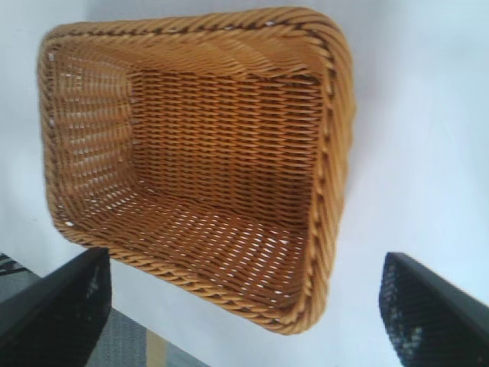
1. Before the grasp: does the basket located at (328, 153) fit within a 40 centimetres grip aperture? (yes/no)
Yes.
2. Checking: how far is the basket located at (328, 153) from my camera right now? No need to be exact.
Around 20 centimetres.
